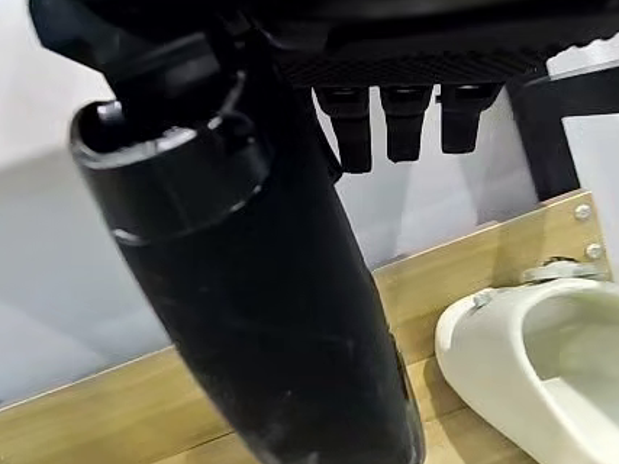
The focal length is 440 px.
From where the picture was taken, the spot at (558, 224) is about 28 cm away.
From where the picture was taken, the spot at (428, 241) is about 34 cm away.
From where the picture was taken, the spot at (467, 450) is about 24 cm away.
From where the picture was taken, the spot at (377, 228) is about 34 cm away.
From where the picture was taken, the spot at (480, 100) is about 10 cm away.
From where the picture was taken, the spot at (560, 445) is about 18 cm away.
